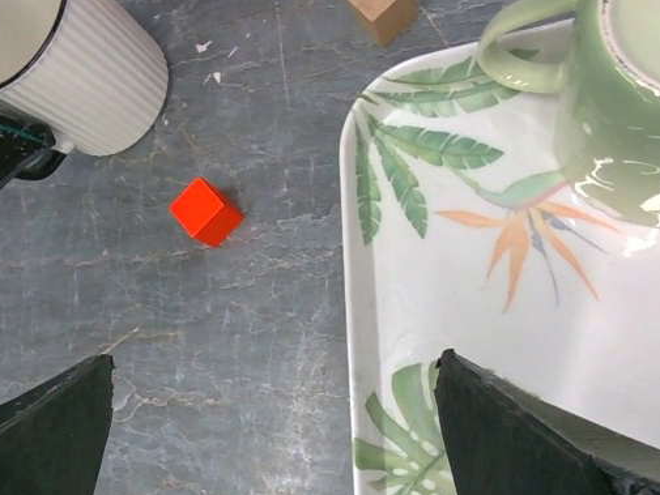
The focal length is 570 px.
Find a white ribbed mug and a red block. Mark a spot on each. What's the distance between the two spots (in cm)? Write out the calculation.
White ribbed mug: pixel (45, 50), depth ~ 26.9 cm
Red block: pixel (207, 216), depth ~ 30.1 cm
Difference across the image ~ 10.5 cm
Depth difference = 30.1 - 26.9 = 3.2 cm
Distance = sqrt(difference across the image**2 + depth difference**2) = sqrt(10.5**2 + 3.2**2) = 11.0 cm
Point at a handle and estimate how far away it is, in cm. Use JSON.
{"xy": [519, 73], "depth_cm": 26.3}
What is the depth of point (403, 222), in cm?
28.2
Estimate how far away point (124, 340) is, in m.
0.34
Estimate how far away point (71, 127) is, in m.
0.32
